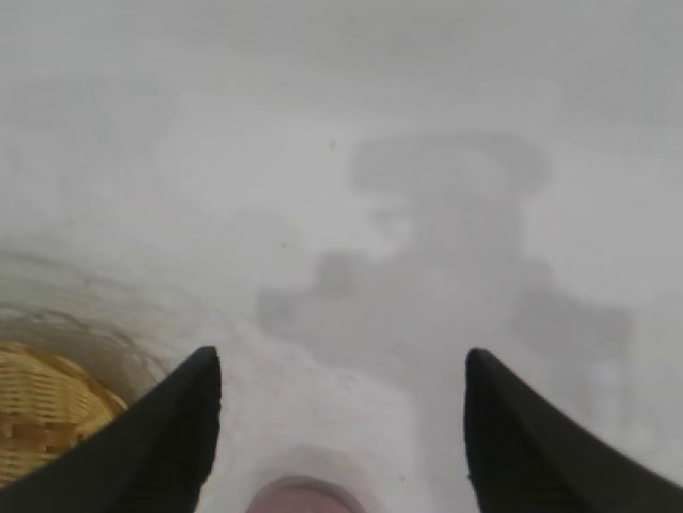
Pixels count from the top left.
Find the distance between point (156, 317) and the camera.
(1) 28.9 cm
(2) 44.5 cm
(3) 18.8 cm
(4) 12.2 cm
(1) 28.9 cm
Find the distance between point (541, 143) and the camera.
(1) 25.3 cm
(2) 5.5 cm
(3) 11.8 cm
(1) 25.3 cm
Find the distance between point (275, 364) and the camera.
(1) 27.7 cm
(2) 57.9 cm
(1) 27.7 cm
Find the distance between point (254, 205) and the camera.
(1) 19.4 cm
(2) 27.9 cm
(2) 27.9 cm
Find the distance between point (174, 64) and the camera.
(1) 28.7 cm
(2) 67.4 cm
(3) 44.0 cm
(1) 28.7 cm
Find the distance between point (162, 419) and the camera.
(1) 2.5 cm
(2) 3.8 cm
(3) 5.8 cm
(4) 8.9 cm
(4) 8.9 cm
